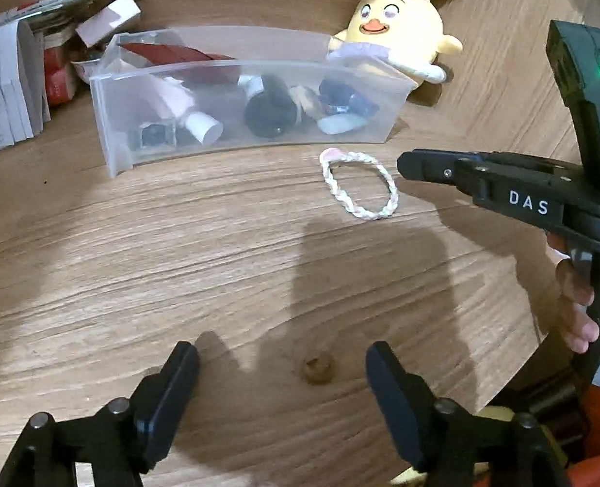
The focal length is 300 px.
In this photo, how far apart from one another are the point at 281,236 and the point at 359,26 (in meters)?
0.375

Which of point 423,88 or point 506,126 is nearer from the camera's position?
point 506,126

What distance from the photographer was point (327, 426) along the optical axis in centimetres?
11.1

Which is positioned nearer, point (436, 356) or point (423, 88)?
point (436, 356)

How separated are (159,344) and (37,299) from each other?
8.1 centimetres

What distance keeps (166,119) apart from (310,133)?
119 millimetres

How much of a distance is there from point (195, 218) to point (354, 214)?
104mm

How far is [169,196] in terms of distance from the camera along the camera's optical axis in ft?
0.586

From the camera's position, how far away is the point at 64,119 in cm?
22.6

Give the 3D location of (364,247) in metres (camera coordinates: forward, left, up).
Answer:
(0.184, -0.040, -0.002)

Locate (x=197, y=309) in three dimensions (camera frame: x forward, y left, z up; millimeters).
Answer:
(134, 49, -31)

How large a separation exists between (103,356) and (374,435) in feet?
0.425

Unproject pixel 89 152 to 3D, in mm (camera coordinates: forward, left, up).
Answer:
(195, 172, 80)

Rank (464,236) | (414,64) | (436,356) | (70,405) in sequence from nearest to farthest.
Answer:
(70,405) → (436,356) → (464,236) → (414,64)

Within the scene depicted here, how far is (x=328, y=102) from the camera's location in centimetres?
22.0

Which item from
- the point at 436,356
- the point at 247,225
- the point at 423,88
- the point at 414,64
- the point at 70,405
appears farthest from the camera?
the point at 423,88

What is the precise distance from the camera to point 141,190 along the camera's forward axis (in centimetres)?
17.7

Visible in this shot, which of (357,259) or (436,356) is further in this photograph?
(357,259)

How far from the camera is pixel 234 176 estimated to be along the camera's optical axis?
0.203m

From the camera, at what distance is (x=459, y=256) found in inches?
7.91

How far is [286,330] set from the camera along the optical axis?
0.451 ft

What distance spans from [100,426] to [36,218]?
0.170 m

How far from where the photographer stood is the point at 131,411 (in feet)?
0.206
